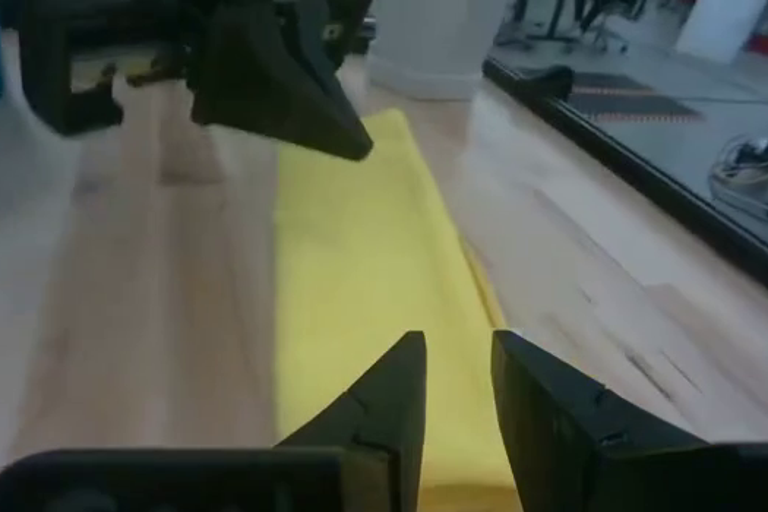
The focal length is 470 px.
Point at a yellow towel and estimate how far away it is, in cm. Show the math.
Pixel: (376, 277)
Endpoints: (277, 334), (499, 312)
Span in the image = √((499 − 277)² + (334 − 312)²) = 223 px
True span ≈ 10.9 cm
Distance = focal length × true span ÷ span in the image = 470 × 10.9 ÷ 223 = 23.0 cm
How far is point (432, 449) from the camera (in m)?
0.17
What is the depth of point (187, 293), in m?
0.22
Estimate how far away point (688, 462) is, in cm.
4.2
